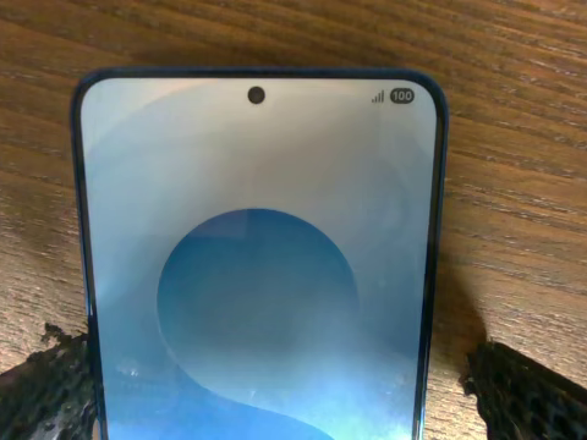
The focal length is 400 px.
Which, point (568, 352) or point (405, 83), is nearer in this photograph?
point (405, 83)

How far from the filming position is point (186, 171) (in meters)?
0.078

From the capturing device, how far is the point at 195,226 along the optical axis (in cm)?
8.0

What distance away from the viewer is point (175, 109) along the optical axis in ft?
0.249

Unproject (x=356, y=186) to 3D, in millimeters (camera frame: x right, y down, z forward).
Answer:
(12, -7, 78)

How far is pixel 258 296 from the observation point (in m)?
0.083

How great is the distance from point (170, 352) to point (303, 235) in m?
0.039

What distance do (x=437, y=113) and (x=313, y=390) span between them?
64 millimetres

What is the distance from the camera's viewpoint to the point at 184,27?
0.273 ft

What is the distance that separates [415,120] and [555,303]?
5.8 centimetres

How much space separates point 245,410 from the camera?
8.9cm

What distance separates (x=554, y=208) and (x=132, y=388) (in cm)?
10.3

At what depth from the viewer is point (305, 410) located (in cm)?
8.9

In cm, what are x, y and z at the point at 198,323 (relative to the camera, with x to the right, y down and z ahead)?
(-2.0, 2.2, 8.4)

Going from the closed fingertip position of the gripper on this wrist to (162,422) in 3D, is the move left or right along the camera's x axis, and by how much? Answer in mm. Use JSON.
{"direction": "left", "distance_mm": 30}

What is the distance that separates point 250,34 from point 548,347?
0.329ft

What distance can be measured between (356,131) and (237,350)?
0.052 meters

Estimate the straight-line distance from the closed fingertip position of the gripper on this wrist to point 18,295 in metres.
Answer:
0.068

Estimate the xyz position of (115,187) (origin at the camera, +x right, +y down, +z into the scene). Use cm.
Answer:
(-3.5, -0.6, 7.9)

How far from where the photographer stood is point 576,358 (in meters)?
0.095

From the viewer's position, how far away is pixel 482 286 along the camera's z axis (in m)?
0.093

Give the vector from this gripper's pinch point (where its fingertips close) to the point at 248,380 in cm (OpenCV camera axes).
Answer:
(-1.0, 0.1, -0.8)
